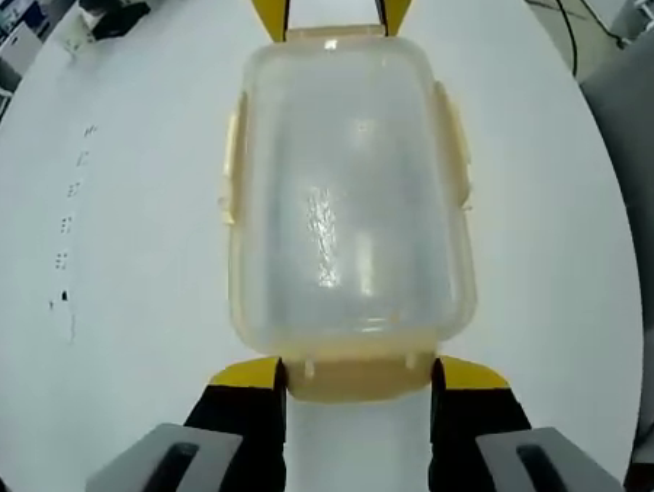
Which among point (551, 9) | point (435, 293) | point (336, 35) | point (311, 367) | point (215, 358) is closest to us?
point (311, 367)

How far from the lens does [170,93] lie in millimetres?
282

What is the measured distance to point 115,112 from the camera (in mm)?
292

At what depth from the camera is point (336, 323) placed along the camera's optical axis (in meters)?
0.192

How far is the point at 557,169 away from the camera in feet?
0.685

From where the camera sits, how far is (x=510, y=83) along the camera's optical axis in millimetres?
232

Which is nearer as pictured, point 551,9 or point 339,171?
point 339,171

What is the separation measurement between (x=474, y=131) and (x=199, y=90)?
0.274 metres

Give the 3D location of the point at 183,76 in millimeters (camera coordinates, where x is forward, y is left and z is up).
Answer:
(285, 170, 186)

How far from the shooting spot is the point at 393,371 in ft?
0.366

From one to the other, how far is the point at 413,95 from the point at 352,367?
0.617 feet

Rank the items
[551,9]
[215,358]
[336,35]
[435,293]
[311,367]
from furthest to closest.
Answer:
1. [551,9]
2. [215,358]
3. [435,293]
4. [336,35]
5. [311,367]

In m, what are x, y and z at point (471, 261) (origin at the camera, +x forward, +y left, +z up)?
(0.201, -0.102, -0.012)

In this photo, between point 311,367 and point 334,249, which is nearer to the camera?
point 311,367

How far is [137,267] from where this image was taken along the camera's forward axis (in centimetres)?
24.0

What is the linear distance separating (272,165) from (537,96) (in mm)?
262

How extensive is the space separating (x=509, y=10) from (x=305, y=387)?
453 millimetres

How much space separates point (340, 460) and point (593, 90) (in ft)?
1.426

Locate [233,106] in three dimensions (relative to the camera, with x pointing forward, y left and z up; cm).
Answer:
(26.2, 9.2, 12.9)

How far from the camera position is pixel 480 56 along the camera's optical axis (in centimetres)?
24.3

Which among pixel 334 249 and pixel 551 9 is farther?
pixel 551 9

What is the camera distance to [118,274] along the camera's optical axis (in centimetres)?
24.1

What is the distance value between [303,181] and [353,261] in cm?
6.3
